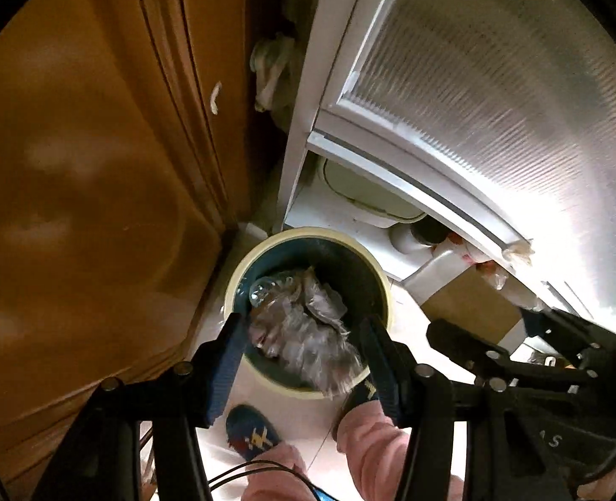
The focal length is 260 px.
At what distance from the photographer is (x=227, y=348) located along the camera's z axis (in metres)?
0.084

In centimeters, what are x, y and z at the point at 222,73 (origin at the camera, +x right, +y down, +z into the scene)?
(-5.7, -12.0, 14.0)

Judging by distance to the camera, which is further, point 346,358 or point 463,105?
point 346,358

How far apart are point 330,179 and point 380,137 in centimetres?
14.9

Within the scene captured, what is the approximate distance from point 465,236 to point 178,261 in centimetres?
29.8

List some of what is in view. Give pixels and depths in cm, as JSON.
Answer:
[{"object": "trash bin", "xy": [234, 283], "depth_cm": 32.1}, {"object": "brown wooden cabinet door", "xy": [90, 179], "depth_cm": 8.6}, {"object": "crumpled foil ball", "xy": [301, 340], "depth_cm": 44.5}, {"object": "white ribbed panel", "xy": [491, 94], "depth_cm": 11.1}]

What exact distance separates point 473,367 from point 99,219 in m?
0.197

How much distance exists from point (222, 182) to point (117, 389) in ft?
0.801

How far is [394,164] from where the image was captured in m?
0.206

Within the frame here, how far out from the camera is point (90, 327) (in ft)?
0.403

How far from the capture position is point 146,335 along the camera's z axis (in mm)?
230

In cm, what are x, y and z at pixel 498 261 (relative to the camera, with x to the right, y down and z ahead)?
(21.1, 1.1, 23.4)

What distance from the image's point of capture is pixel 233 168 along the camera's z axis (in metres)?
0.275

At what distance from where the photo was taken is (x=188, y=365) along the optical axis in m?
0.071

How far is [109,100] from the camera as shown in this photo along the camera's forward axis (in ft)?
0.235

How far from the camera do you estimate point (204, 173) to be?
214mm

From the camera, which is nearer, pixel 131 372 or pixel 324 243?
pixel 131 372

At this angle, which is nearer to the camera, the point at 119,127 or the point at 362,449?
the point at 119,127
